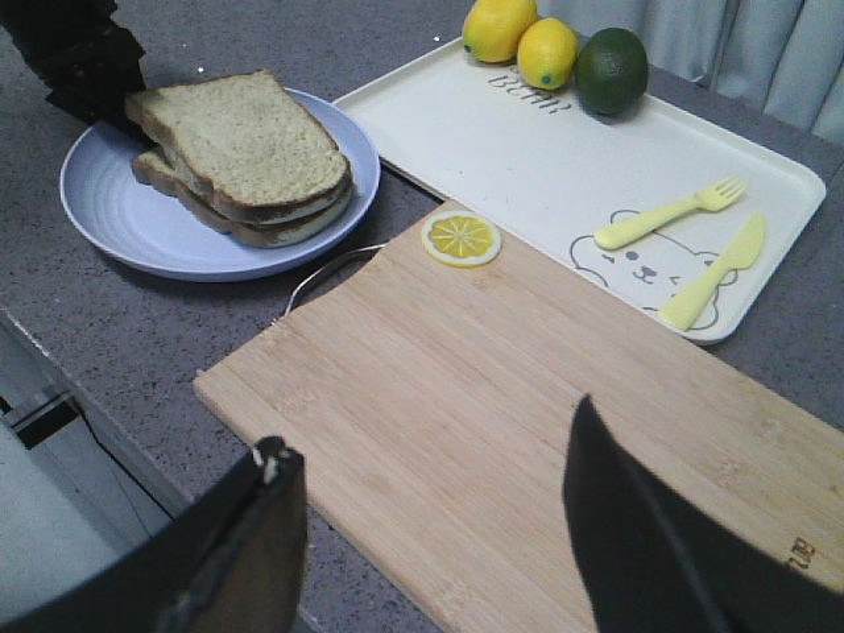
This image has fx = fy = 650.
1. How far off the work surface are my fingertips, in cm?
around 22.7 cm
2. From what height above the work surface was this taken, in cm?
around 33.5 cm
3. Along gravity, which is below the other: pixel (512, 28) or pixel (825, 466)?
pixel (825, 466)
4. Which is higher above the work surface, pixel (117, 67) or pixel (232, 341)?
pixel (117, 67)
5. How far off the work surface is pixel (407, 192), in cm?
around 0.0 cm
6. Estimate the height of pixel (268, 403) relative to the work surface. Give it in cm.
around 1.7 cm
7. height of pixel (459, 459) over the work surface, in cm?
around 1.7 cm
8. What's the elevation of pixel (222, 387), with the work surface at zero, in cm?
around 1.7 cm
